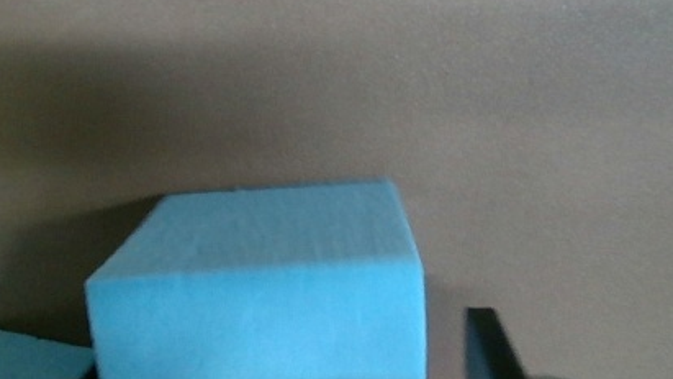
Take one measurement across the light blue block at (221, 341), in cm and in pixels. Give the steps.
Real size ≈ 5.8 cm
Endpoints: (95, 345), (424, 335)
Size in the image = sqrt((424 - 95)^2 + (345 - 335)^2) = 329 px
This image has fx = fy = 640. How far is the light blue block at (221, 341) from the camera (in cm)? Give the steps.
Distance from the camera = focal length * real size / size in the image = 640 * 5.8 / 329 = 11.3 cm
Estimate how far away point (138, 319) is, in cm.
11.0
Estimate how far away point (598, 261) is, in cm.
17.5
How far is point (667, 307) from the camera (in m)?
0.178
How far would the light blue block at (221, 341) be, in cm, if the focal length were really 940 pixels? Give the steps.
Distance from the camera = focal length * real size / size in the image = 940 * 5.8 / 329 = 16.6 cm
